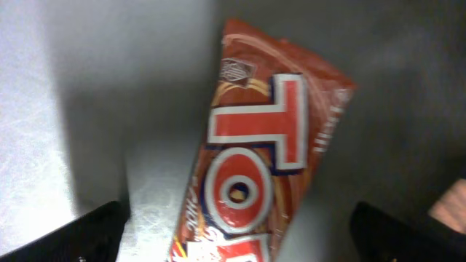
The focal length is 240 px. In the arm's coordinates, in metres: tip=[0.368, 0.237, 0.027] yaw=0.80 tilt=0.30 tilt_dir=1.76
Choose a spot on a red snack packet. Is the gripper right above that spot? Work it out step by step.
Red snack packet: at (282, 95)
Spot straight below the gripper: (232, 215)
Offset right in the image ≈ 0.015 m
Offset up in the image ≈ 0.048 m
Image right, in the arm's axes = (cos(yaw), sin(yaw)) = (cos(0.80), sin(0.80)) = (0.697, 0.717)
Image up, in the arm's axes = (-sin(yaw), cos(yaw)) = (-0.717, 0.697)
Move = offset right × image right + offset up × image up = 0.015 × (0.697, 0.717) + 0.048 × (-0.717, 0.697) = (-0.024, 0.044) m
New position = tip + move = (0.368, 0.237) + (-0.024, 0.044) = (0.344, 0.281) m
Length of the move = √((-0.024)² + 0.044²) = 0.050 m
Lined up (within 0.02 m)? 0.050 ≥ 0.02, so no
